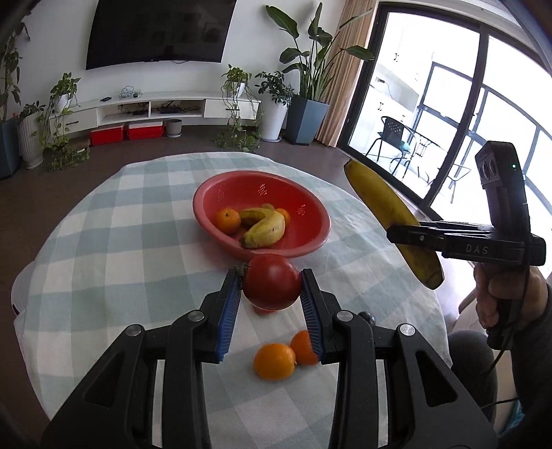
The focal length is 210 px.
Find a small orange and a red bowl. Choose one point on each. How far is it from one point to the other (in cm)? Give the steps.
Small orange: at (227, 220), depth ≈ 30.1 cm
Red bowl: at (238, 190), depth ≈ 36.0 cm
Gap in the image plane ≈ 5.1 cm
Depth gap = 36.0 - 30.1 = 5.9 cm
Total distance = √(gap in the image plane² + depth gap²) = √(5.1² + 5.9²) = 7.8 cm
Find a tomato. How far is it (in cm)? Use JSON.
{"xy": [271, 279], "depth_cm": 10.4}
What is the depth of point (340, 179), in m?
1.834
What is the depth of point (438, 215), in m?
1.637
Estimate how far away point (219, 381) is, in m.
0.157
